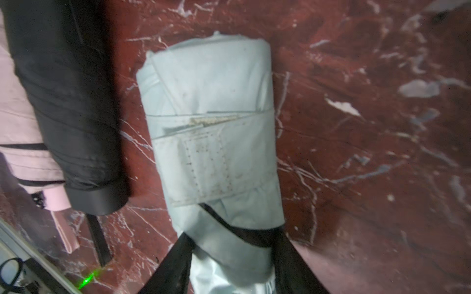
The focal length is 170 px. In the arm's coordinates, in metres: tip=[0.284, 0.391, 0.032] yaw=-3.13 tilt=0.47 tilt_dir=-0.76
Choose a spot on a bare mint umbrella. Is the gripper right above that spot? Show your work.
Bare mint umbrella: pixel (211, 127)
Spot straight below the gripper: (242, 219)
Gap right in the picture ~ -0.006 m
Gap up in the picture ~ 0.060 m
Picture right, in the arm's axes = (cos(yaw), sin(yaw)) = (cos(-3.13), sin(-3.13)) = (-1.000, -0.012)
Picture up, in the arm's axes = (-sin(yaw), cos(yaw)) = (0.012, -1.000)
Move = gap right * picture right + gap up * picture up = -0.006 * (-1.000, -0.012) + 0.060 * (0.012, -1.000) = (0.007, -0.060) m
Goal = tip + move = (0.284, 0.391) + (0.007, -0.060) = (0.291, 0.331) m
Distance to move = sqrt(0.007**2 + (-0.060)**2) = 0.060 m
Lined up (within 0.02 m)? 0.060 >= 0.02, so no
